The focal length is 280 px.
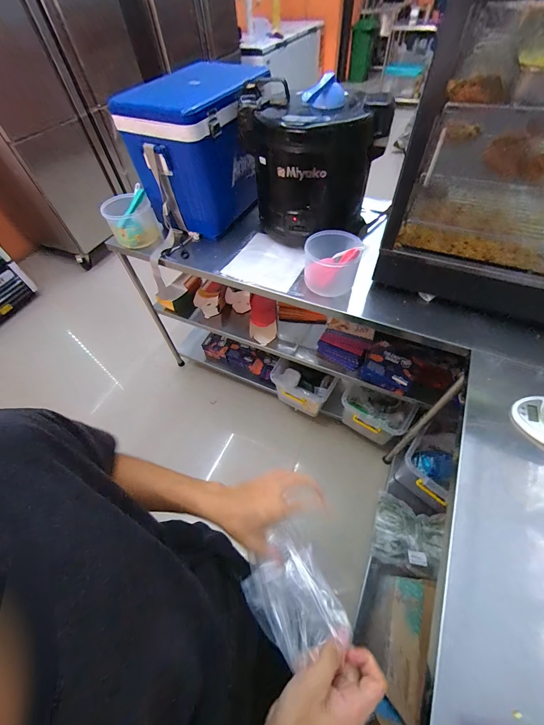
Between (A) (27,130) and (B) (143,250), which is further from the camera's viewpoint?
(A) (27,130)

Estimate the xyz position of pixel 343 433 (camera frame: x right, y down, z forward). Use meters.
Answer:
(0.369, 0.362, 1.451)

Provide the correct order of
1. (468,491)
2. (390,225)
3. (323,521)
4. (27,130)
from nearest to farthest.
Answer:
1. (390,225)
2. (323,521)
3. (468,491)
4. (27,130)

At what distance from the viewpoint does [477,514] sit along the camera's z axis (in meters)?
1.302

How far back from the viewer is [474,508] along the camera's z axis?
132.3 cm

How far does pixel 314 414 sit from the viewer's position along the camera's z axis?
52.47 inches

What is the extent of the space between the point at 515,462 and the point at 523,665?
710mm

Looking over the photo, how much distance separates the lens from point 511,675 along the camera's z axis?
0.887 m

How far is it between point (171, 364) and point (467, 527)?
177.4 centimetres

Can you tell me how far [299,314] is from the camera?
4.114 feet

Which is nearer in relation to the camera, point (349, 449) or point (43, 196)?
point (349, 449)

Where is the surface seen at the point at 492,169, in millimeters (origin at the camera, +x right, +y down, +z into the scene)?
(606, -532, 776)

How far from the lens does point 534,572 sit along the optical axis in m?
1.049

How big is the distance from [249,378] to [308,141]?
3.467 ft

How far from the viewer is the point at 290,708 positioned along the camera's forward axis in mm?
274

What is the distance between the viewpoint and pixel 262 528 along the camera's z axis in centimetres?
39.2

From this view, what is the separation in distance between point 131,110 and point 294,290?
723mm

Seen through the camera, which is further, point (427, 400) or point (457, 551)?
point (457, 551)

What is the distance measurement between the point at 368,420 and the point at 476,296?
584mm

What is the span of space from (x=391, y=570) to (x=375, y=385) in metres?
0.662

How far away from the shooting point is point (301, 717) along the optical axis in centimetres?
26.8

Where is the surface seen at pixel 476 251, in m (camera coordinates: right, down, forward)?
(0.544, -0.295, 0.752)

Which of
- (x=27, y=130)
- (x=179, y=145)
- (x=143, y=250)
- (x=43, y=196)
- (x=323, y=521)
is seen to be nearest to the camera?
(x=179, y=145)
